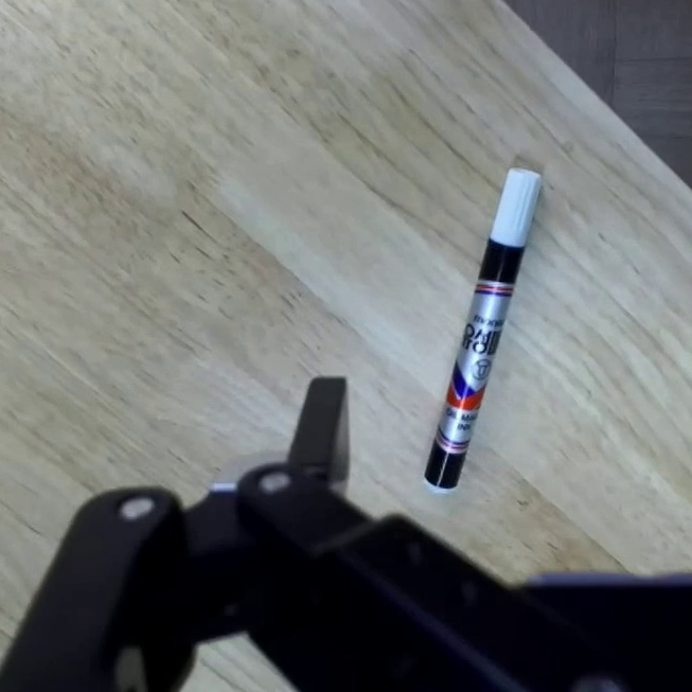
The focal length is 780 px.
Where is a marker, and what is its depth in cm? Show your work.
Pixel: (479, 337)
Edge pixels: (437, 490), (527, 169)
Size in pixels = √((527 − 437)² + (490 − 169)²) = 333 px
True size ≈ 14.5 cm
Depth = focal length × true size / size in pixels = 780 × 14.5 / 333 = 34.0 cm
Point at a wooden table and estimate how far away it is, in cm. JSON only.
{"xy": [82, 278], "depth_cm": 34.6}
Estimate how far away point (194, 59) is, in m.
0.31
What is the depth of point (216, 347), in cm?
35.0
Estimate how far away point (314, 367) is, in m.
0.35
